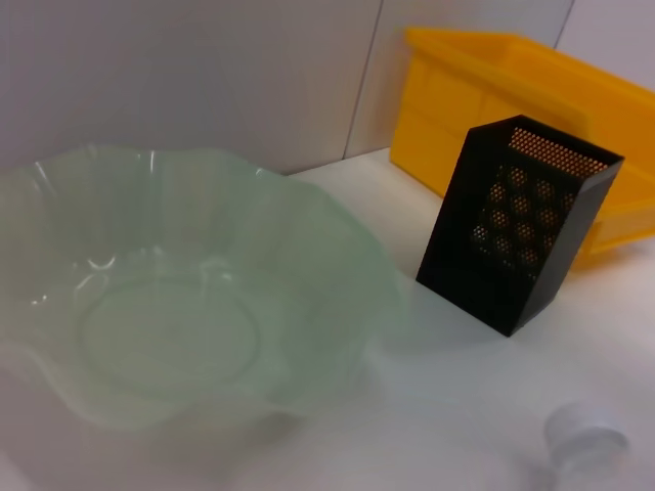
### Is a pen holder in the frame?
Yes.

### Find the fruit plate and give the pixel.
(348, 235)

